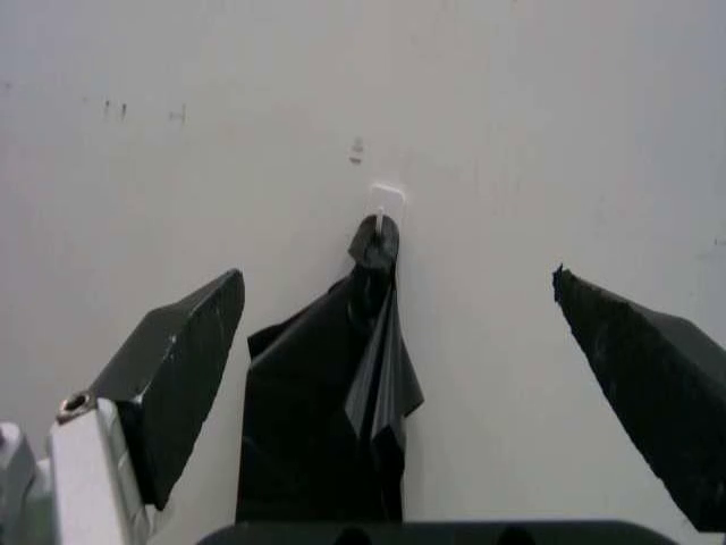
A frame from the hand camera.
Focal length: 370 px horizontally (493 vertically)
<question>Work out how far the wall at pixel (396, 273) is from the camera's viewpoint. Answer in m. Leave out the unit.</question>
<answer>0.492</answer>
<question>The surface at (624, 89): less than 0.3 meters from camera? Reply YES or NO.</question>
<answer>NO</answer>
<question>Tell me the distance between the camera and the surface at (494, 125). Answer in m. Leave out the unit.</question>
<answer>0.476</answer>
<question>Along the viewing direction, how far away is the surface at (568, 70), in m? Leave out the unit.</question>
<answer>0.462</answer>
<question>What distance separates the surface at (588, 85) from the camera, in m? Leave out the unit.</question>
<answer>0.457</answer>
